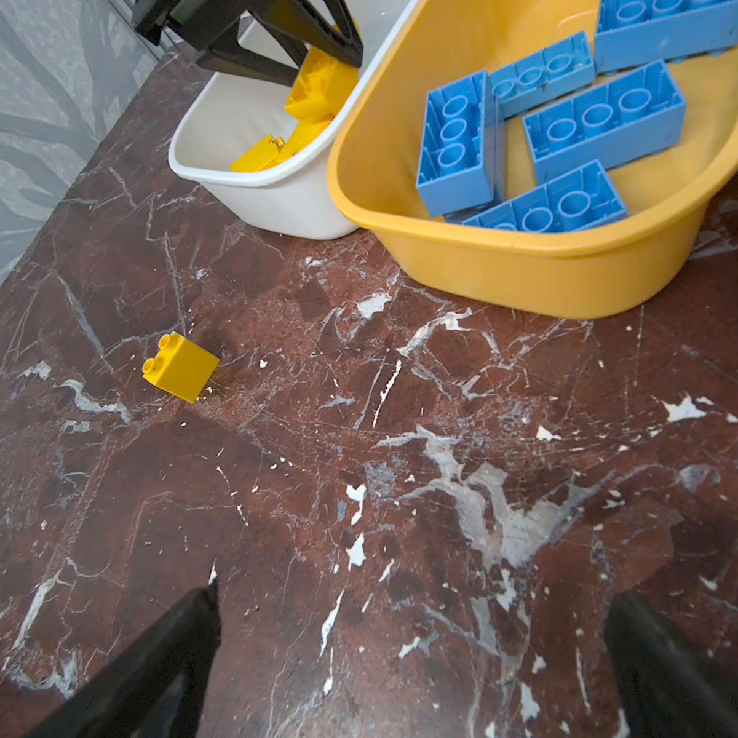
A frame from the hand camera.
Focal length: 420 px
Would it be wrong to say the chunky yellow lego located at (182, 367) is in the right half of the picture? yes
If the camera turned toward the chunky yellow lego located at (182, 367) and badly overshot, from which edge of the view would the chunky yellow lego located at (182, 367) leave, left or right? right
Which way should a virtual pan shift the view, right or left, so that the yellow tub located at (591, 272) drifts toward the edge? left
